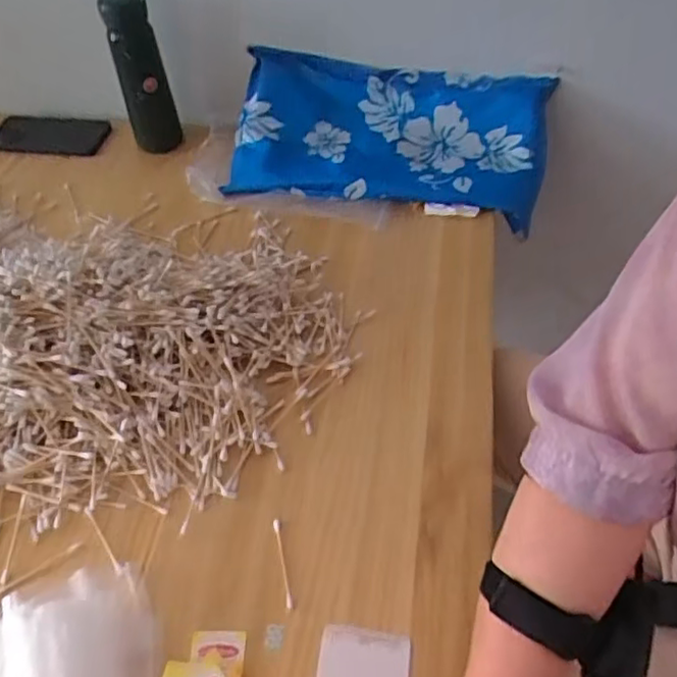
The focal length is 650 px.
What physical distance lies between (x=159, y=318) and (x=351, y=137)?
272 millimetres

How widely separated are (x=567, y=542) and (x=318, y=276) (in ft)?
1.176

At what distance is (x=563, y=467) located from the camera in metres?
0.347

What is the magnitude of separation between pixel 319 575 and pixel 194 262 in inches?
13.00

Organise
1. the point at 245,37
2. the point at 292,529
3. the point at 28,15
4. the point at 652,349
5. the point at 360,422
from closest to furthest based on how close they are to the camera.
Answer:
the point at 652,349 < the point at 292,529 < the point at 360,422 < the point at 245,37 < the point at 28,15

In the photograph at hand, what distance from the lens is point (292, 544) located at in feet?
1.619

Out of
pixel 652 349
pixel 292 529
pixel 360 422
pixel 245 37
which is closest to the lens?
pixel 652 349

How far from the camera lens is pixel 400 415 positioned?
1.849ft

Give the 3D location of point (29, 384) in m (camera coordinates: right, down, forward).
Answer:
(-0.252, 0.038, 0.528)

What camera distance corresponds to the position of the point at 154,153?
0.731 meters

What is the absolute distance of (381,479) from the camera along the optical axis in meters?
0.531

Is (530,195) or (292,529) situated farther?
(530,195)

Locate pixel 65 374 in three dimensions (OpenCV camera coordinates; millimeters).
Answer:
(-224, 30, 532)

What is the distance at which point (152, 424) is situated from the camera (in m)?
0.539

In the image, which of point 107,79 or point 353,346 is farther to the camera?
point 107,79

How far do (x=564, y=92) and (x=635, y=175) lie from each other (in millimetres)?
120

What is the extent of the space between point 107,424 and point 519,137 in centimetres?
48.7

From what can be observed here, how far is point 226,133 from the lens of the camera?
0.674m

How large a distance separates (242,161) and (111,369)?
0.903ft

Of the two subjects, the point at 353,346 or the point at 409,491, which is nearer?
the point at 409,491

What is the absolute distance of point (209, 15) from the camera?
597mm

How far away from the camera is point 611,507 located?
341 millimetres

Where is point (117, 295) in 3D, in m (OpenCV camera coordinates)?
(-0.194, -0.038, 0.569)
